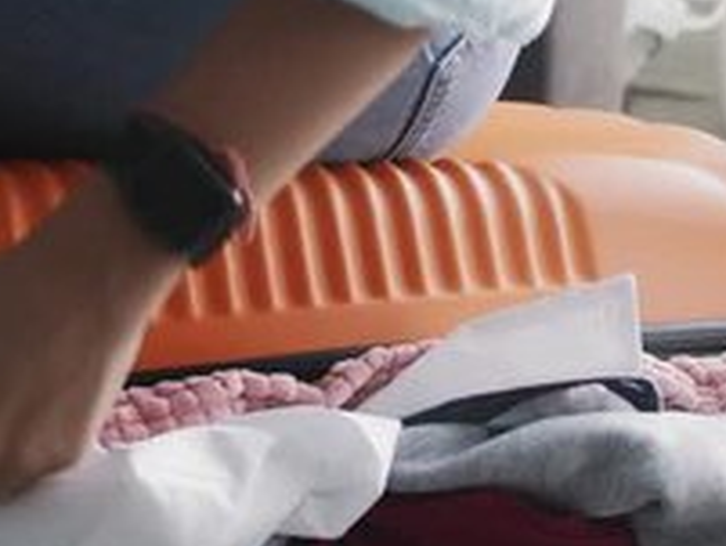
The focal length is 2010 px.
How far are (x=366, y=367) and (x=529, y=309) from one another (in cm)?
6

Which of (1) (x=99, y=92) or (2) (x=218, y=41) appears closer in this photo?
(2) (x=218, y=41)

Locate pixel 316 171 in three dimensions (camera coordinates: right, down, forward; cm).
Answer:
(-2, -4, 79)

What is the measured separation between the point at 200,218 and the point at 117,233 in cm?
3

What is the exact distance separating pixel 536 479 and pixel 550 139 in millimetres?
211

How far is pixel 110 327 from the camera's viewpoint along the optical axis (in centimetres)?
57

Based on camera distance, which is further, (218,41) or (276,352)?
(276,352)

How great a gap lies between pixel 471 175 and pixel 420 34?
245 mm

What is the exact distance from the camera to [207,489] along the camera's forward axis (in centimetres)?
65

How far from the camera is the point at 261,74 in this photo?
560mm

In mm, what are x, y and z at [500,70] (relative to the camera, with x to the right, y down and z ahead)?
(55, -82, 827)

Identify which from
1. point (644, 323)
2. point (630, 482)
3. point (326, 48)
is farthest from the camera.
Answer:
point (644, 323)

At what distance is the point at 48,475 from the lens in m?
0.62

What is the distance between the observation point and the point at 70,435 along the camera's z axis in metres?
0.59

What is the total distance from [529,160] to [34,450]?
31 cm

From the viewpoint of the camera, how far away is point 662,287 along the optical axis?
2.74ft

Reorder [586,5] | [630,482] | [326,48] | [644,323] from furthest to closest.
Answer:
[586,5], [644,323], [630,482], [326,48]

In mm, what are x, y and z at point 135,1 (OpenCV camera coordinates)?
(-80, -95, 701)

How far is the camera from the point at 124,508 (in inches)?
24.6

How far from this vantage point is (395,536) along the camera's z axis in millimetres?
711

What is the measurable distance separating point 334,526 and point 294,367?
93 mm

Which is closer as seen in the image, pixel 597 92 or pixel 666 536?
pixel 666 536

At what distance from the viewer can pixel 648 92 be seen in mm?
2203
